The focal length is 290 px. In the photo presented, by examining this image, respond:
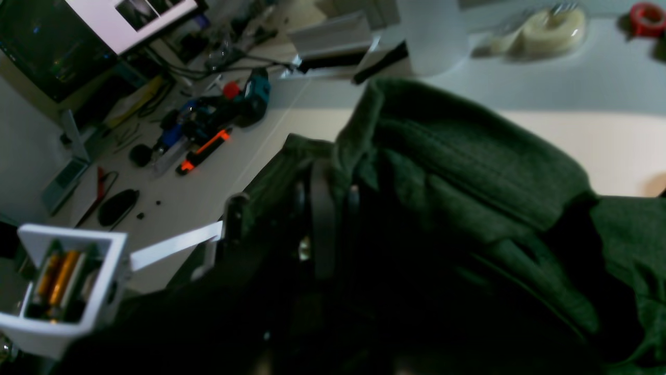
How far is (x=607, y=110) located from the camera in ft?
0.846

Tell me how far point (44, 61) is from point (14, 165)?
0.411m

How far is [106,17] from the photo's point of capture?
26.43 inches

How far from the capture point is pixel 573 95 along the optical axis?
0.923 feet

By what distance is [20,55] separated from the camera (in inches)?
30.61

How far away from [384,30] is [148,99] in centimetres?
98.9

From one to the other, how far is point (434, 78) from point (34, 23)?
1012 millimetres

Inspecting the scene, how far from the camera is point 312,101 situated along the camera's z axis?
526 mm

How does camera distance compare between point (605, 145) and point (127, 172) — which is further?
point (127, 172)

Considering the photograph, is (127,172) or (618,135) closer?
(618,135)

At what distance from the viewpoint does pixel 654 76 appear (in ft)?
0.828

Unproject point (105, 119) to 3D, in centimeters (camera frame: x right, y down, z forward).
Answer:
(-98.4, -29.7, 121.8)

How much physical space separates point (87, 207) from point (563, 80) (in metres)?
1.069

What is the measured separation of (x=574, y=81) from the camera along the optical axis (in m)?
0.288

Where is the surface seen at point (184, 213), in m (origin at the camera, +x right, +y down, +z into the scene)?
(-0.281, 0.047, 0.537)

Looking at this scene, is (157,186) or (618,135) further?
(157,186)

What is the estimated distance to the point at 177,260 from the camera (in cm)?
47.2

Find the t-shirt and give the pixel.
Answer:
[468,157]
